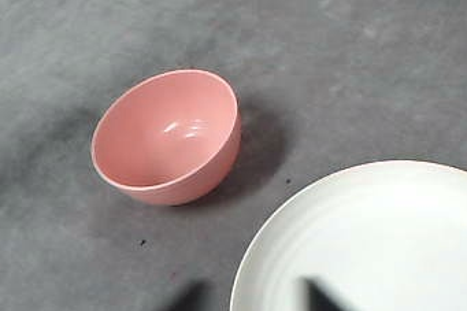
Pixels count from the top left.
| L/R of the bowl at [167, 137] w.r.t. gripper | Left |
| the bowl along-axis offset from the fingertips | 15.5 inches |
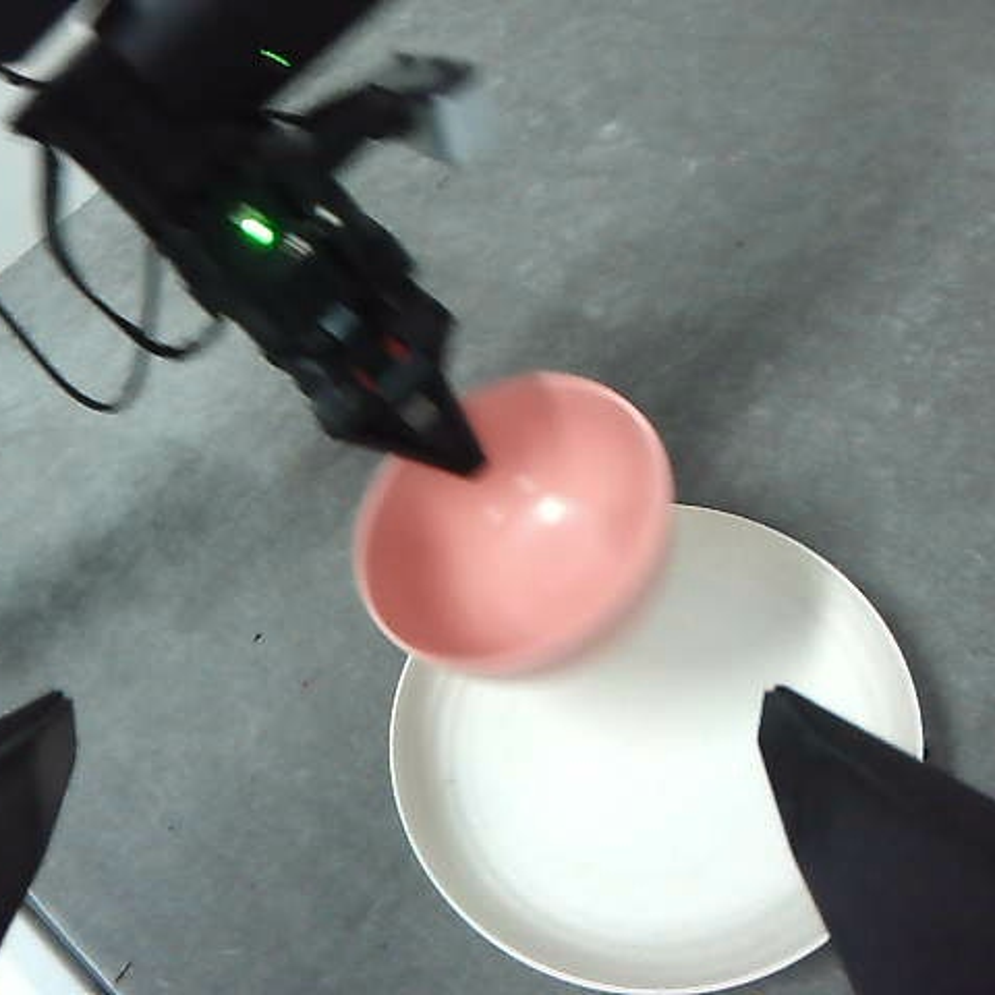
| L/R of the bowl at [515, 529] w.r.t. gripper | Right |
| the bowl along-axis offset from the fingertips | 9.8 inches |
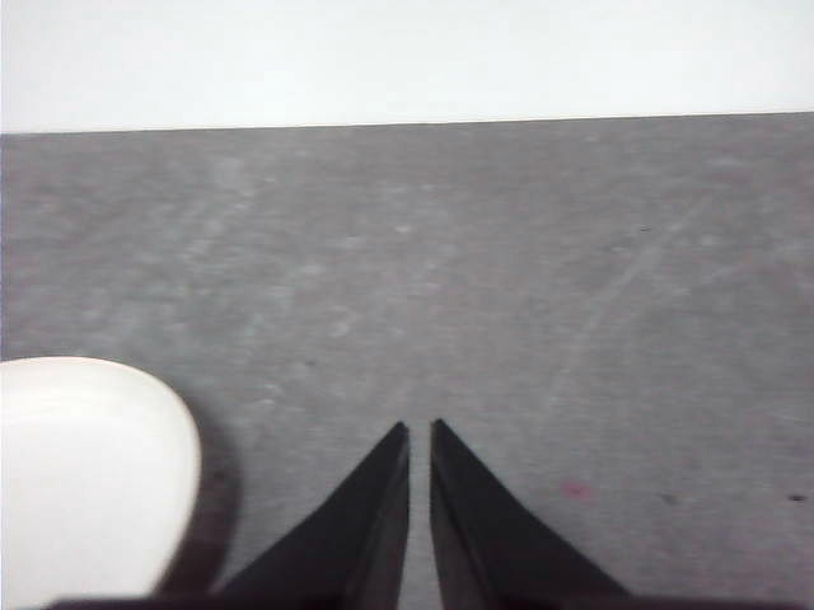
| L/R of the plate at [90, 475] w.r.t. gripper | Left |
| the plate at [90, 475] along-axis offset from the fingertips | 4.4 inches |
